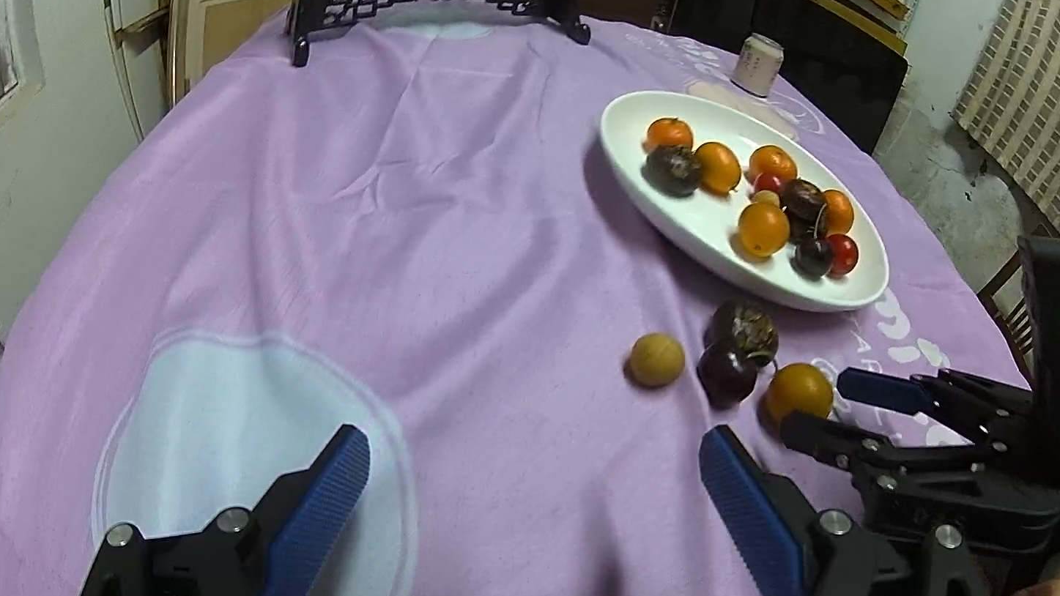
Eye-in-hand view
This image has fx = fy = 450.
Q: What's the minimum gripper opening that fits around the small yellow fruit at 655,360? Use m. No need to be exact. Number only.
A: 0.03
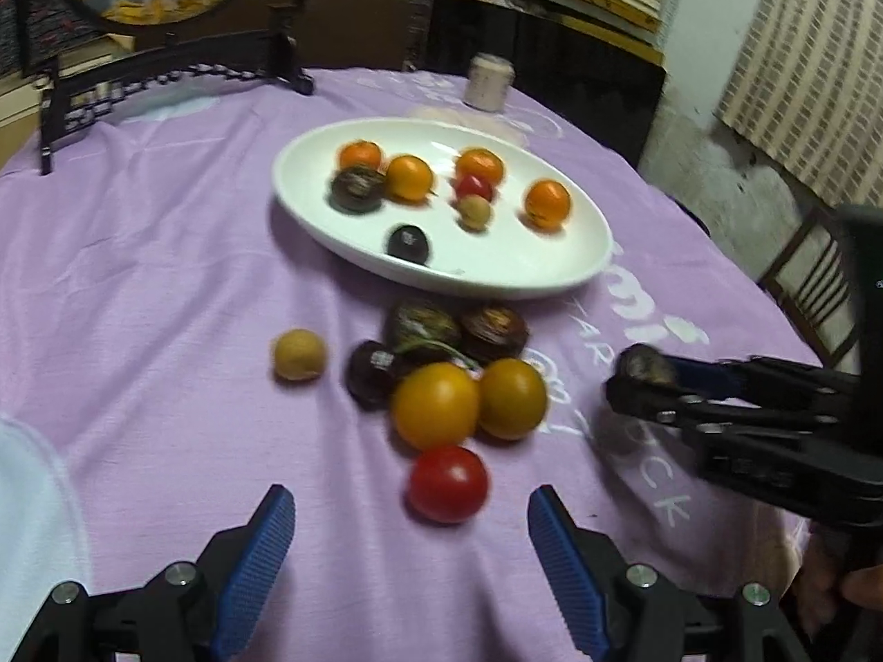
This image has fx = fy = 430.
Q: What's the minimum gripper opening that fits around the red tomato? Use m. No need to be exact. Number only.
A: 0.03
